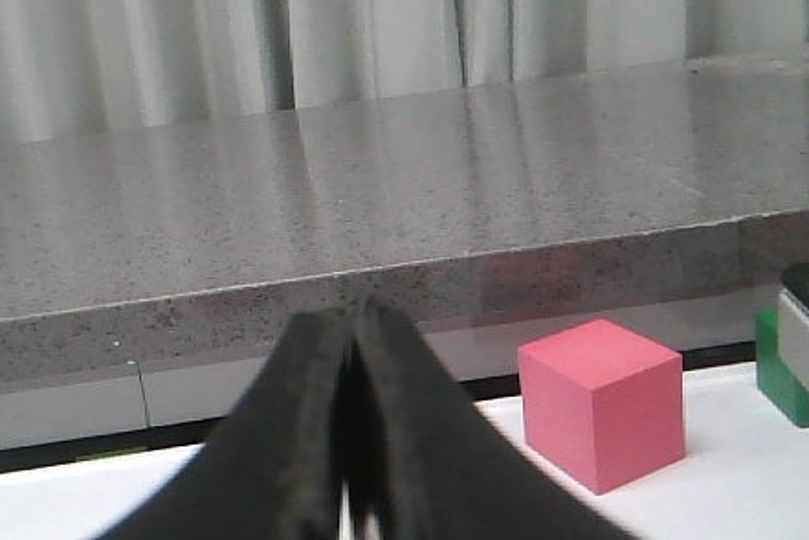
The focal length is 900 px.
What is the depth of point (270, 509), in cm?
7.1
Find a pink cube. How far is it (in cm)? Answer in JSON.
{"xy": [598, 384], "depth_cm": 45.4}
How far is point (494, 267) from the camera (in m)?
0.550
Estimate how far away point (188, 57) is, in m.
1.194
